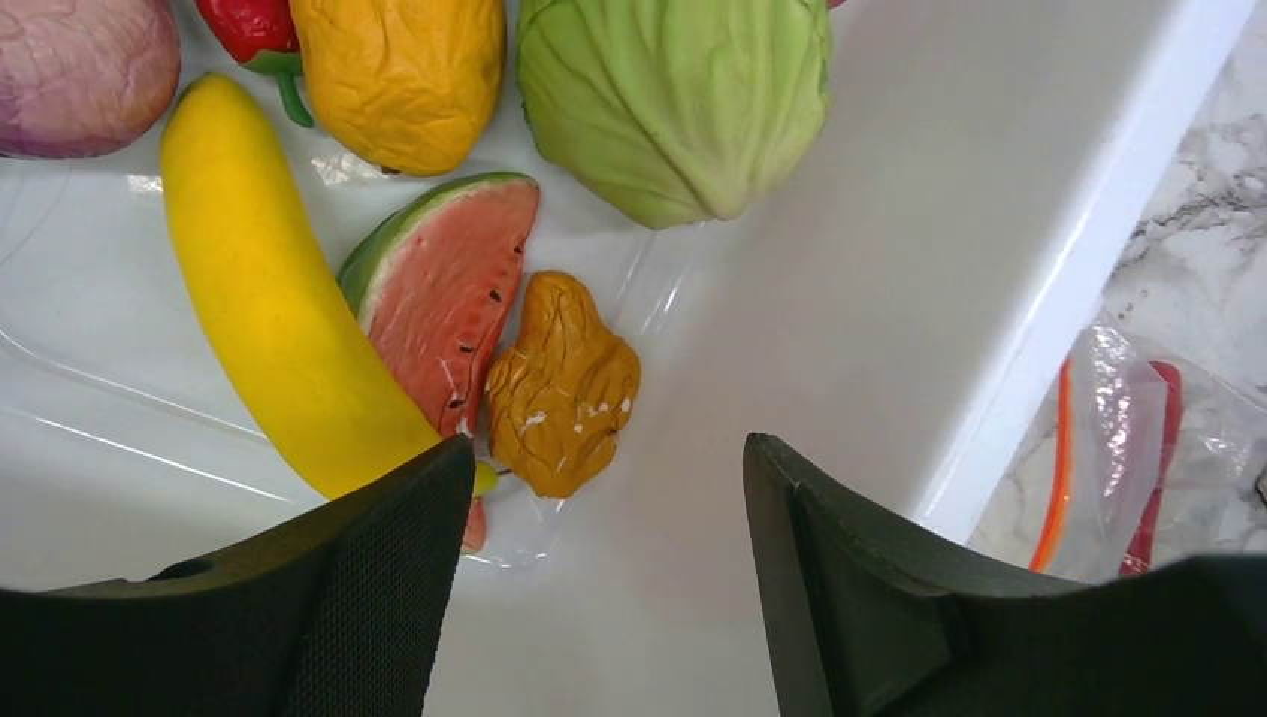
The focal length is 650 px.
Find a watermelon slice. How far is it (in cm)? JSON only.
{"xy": [434, 269], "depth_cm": 21.5}
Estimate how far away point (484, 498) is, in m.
0.272
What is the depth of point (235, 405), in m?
0.236
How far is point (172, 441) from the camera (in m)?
0.232
